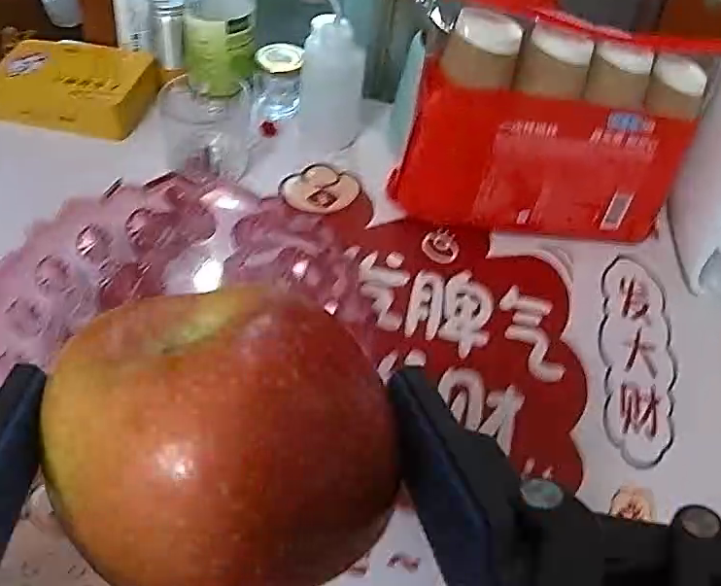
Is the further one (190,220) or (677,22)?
(677,22)

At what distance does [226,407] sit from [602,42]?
0.476m

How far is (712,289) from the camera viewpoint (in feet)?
1.785

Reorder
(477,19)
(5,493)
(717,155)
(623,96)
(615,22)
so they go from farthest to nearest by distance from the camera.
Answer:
(615,22) > (717,155) > (623,96) > (477,19) > (5,493)

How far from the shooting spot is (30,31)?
4.914ft

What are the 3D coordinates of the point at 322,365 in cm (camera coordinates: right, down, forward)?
(-0.6, 1.2, 9.7)

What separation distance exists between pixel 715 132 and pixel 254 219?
45.3 centimetres

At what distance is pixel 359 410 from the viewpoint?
0.098 meters

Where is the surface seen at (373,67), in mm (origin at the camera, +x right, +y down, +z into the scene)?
(23, -263, 669)

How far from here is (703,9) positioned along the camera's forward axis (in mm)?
509

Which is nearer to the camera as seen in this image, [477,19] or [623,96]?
[477,19]

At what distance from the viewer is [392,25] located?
621mm

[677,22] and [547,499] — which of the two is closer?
[547,499]

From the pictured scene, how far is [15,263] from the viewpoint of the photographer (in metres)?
0.382

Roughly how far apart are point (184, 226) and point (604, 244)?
1.368ft

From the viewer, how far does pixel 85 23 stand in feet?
2.124

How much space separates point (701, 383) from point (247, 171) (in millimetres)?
493

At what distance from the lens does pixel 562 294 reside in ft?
1.752

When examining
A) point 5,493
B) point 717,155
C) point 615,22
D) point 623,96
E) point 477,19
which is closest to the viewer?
point 5,493

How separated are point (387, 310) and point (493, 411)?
0.399 ft

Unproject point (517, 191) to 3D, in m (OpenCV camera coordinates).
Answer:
(0.144, -0.086, 0.519)

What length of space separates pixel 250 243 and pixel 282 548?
392mm

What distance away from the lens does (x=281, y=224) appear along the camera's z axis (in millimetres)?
454
